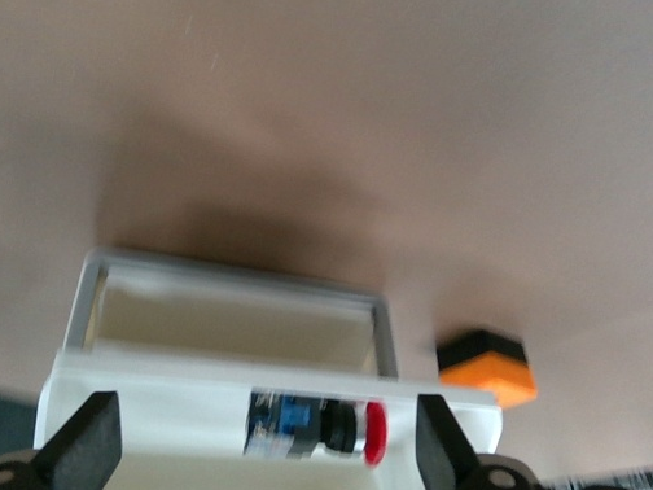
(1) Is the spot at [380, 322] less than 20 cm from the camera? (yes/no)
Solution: No.
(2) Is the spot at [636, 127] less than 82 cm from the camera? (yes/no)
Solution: Yes.
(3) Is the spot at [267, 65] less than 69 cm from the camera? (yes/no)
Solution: Yes.
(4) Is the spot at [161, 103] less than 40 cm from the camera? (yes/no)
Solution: Yes.
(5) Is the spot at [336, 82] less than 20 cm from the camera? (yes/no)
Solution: No.
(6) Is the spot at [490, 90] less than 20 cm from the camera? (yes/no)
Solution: No.
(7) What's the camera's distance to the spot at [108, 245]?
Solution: 42.6 cm.
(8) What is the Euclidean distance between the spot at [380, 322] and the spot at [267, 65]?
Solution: 28.3 cm.
